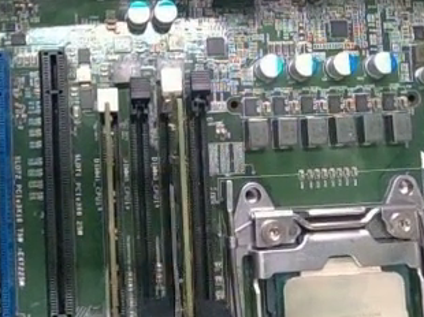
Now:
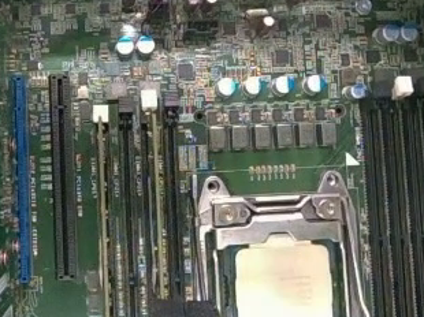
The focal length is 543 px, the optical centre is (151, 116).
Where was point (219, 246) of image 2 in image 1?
[262, 274]
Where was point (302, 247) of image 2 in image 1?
[370, 276]
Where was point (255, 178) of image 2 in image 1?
[306, 185]
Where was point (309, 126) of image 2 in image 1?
[377, 117]
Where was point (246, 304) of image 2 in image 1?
out of view
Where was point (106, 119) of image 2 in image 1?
[114, 107]
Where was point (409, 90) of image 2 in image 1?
out of view
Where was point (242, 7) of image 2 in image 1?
out of view
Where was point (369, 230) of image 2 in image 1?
out of view
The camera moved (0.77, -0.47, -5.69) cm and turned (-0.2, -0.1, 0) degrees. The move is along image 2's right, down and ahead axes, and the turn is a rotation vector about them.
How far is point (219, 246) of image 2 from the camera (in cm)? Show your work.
Same point in image 1: (262, 274)
Lens distortion: small
With the camera's turn undone = (262, 274) rotated by (0.2, 0.1, 0) degrees = (263, 272)
Disparity in x = 263 - 219 = 44 px
Pixels from centre = 263 - 151 = 112 px
Depth = (focal length * move right - pixels from centre * move ahead) / disparity = (543 * 0.77 - 112 * (-5.69)) / 44 = (418.11 - (-637.28)) / 44 = 1055.39 / 44 = 24.0 cm
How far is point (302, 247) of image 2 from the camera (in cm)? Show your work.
Same point in image 1: (370, 276)
Lens distortion: small
With the camera's turn undone = (370, 276) rotated by (0.2, 0.1, 0) degrees = (371, 274)
Disparity in x = 371 - 302 = 69 px
Pixels from centre = 371 - 151 = 220 px
Depth = (focal length * move right - pixels from centre * move ahead) / disparity = (543 * 0.77 - 220 * (-5.69)) / 69 = (418.11 - (-1251.8)) / 69 = 1669.91 / 69 = 24.2 cm
